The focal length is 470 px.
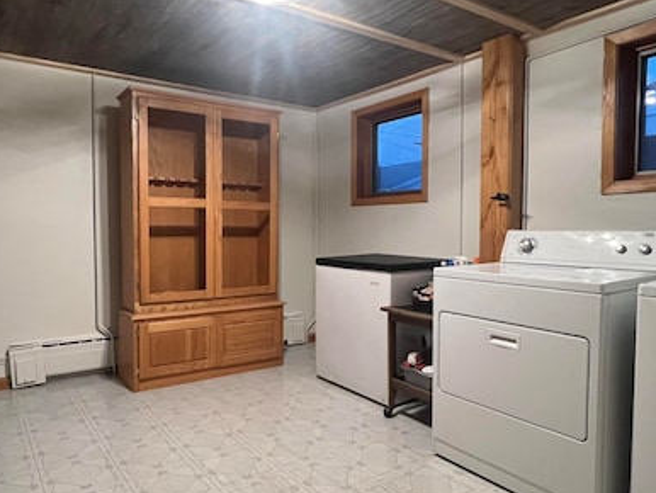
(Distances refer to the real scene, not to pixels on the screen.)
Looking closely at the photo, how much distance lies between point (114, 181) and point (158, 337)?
4.12 feet

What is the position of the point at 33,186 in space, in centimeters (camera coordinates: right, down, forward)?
(-207, -42, 315)

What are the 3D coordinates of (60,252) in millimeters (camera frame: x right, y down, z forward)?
(-1945, 45, 3269)

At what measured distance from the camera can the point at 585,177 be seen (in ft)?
8.84

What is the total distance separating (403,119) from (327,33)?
1.28 meters

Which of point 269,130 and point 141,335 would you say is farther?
point 269,130

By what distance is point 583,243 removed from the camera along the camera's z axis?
7.59 feet

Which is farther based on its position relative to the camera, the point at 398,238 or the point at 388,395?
the point at 398,238

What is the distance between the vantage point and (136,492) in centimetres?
190

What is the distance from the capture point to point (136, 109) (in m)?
3.12

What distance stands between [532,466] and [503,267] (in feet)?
2.97

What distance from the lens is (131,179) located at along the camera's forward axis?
316 cm

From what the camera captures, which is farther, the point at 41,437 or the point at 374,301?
the point at 374,301

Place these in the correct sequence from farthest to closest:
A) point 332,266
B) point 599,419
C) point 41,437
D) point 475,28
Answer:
point 332,266, point 475,28, point 41,437, point 599,419

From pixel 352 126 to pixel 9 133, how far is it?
264 cm

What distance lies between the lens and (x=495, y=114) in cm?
293

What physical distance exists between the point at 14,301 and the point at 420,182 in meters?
3.05

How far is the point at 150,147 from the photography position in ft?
11.6

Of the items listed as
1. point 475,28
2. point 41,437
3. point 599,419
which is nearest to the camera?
point 599,419

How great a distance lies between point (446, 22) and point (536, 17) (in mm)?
472

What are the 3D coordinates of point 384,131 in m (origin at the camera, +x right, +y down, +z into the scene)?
(0.47, -0.98, 4.13)

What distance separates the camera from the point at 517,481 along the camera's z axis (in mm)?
2028

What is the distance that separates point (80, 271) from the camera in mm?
3350
